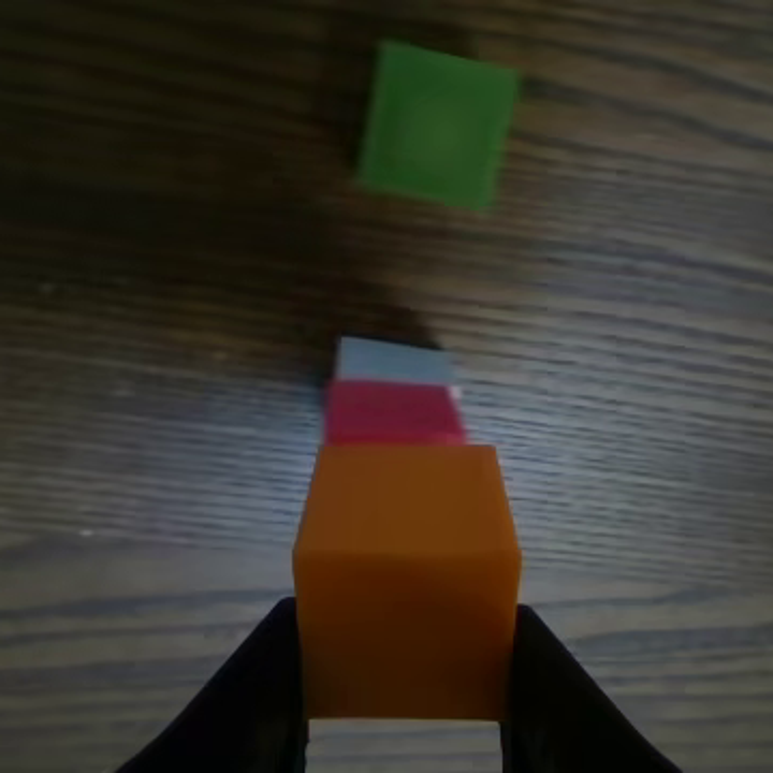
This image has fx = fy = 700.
Please work out how wide the orange cube at pixel 406,548 is. Answer in a sentence. To grasp the orange cube at pixel 406,548, the gripper must open about 2.5 cm.
Compare the depth of the orange cube at pixel 406,548 and the green cube at pixel 445,95; which is closer to the camera? Answer in a sentence. Checking the orange cube at pixel 406,548 against the green cube at pixel 445,95, the one with less depth is the orange cube.
1.1 cm: is the green cube at pixel 445,95 wider than that? yes
